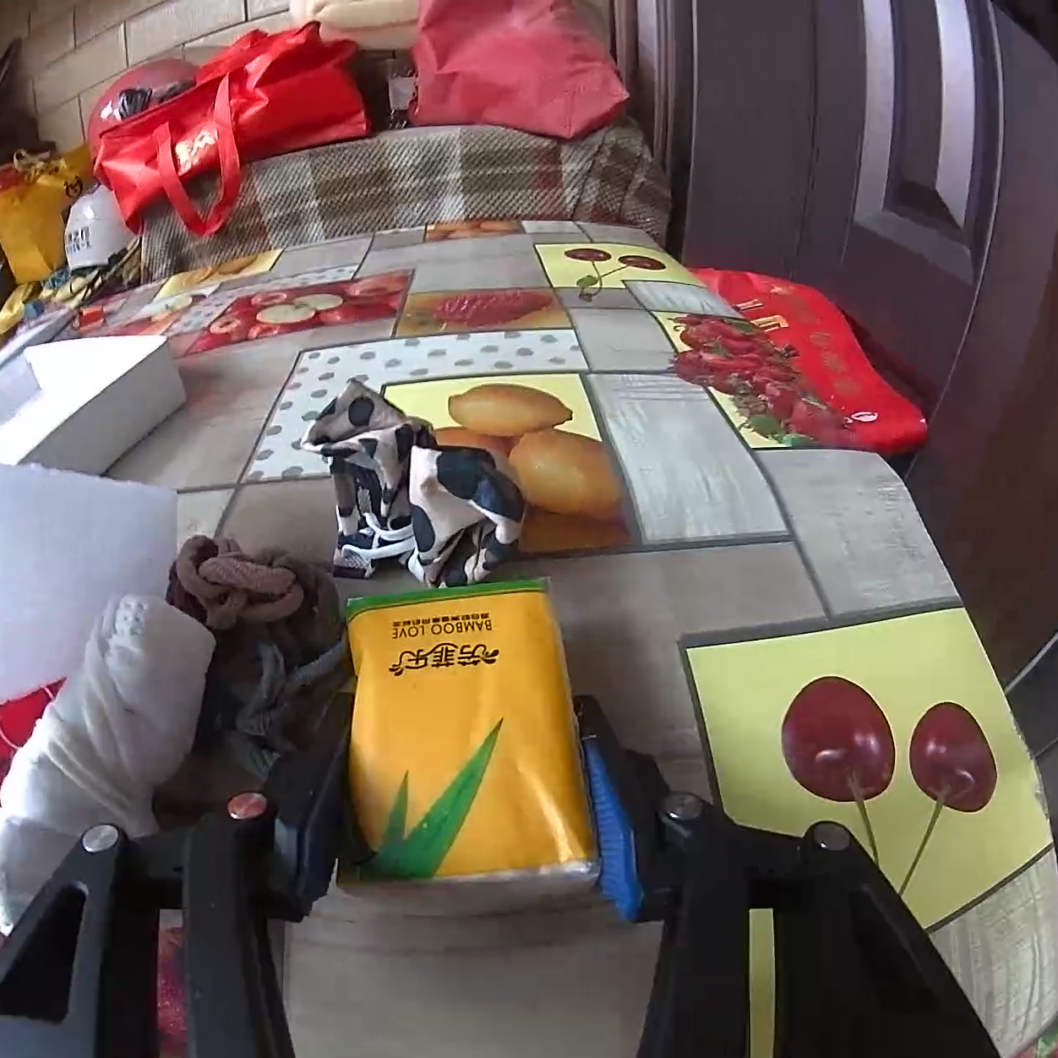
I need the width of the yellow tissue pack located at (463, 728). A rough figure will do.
Looks like 4 cm.
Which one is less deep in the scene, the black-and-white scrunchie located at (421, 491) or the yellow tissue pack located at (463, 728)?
That would be the yellow tissue pack.
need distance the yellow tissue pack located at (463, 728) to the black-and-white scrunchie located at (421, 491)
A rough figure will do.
approx 6 cm
